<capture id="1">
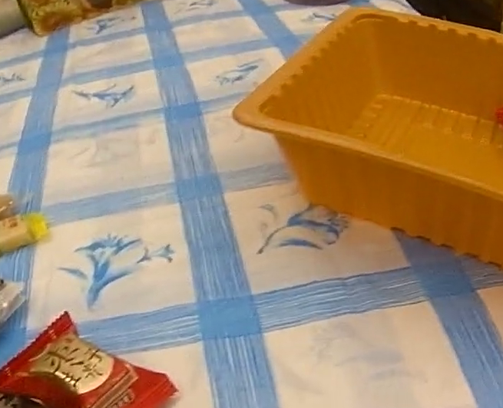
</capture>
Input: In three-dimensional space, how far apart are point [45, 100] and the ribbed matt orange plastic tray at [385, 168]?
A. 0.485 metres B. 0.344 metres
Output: B
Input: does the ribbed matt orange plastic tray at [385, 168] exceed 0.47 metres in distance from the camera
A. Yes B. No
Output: B
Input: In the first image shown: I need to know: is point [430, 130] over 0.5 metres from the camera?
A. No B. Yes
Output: A
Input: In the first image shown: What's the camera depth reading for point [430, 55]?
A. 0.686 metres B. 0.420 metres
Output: B
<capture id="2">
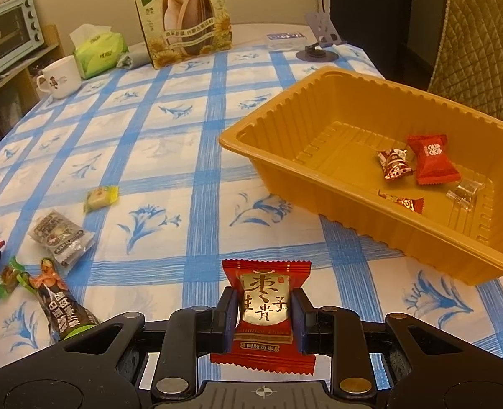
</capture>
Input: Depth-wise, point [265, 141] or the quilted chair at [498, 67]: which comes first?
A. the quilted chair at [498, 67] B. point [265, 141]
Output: B
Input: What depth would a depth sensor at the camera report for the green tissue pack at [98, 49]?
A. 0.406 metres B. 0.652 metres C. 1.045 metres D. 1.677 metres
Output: B
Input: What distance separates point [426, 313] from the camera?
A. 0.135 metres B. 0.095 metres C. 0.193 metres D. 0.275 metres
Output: C
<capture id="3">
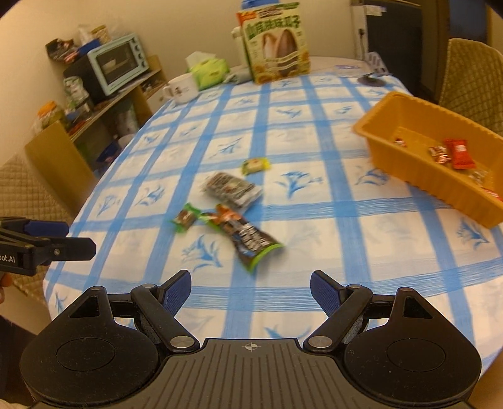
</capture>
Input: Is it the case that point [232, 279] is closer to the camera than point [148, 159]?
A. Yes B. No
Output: A
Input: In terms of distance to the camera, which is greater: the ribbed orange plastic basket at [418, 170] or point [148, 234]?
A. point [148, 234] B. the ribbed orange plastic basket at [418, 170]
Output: A
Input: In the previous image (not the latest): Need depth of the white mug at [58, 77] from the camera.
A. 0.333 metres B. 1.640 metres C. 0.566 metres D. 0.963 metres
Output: C
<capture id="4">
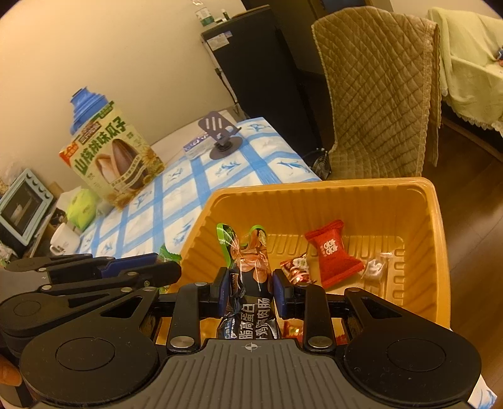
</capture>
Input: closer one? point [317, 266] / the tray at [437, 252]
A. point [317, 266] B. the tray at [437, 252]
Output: B
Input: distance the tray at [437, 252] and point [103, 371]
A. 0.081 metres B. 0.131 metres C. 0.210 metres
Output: C
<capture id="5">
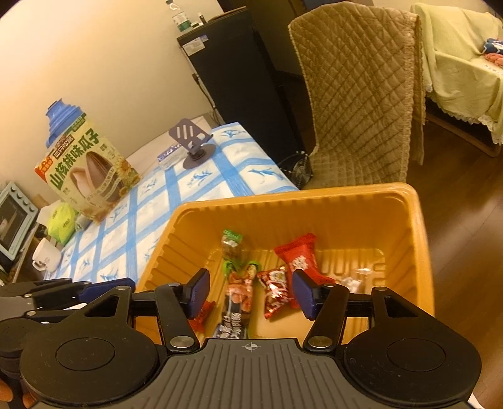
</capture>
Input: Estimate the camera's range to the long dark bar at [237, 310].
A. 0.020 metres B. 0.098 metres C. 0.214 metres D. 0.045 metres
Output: C
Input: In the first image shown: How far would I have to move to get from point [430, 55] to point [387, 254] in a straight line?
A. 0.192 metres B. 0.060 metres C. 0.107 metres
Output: A
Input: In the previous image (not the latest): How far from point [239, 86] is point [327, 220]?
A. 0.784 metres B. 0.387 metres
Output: A
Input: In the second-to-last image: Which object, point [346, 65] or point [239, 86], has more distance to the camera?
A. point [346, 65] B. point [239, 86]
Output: B
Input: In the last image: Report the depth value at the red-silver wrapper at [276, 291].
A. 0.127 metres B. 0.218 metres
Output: B
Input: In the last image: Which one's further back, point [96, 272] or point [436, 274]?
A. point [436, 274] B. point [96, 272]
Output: A
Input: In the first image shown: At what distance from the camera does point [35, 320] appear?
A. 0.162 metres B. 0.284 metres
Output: B
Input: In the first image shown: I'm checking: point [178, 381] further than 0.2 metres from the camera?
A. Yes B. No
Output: A
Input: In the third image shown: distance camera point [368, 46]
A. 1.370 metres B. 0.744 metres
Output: B
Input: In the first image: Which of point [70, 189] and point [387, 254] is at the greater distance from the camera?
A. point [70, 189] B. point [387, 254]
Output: A
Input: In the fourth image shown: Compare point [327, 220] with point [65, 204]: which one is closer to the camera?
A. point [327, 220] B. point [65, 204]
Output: A
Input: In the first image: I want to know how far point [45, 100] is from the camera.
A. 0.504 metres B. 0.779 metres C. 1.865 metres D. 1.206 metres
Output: A
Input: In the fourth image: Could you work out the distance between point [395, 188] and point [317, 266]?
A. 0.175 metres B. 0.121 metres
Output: B
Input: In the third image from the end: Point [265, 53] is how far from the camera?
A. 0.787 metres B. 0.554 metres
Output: B
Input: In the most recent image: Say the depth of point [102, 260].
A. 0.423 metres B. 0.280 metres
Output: A
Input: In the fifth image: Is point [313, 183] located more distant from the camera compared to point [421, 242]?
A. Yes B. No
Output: A
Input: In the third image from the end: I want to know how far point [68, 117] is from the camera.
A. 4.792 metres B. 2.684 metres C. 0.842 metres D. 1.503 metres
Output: C
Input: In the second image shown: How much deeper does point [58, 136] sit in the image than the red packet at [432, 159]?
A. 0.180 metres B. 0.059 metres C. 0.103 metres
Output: A
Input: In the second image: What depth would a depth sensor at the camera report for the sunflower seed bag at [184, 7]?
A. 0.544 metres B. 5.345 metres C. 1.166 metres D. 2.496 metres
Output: A
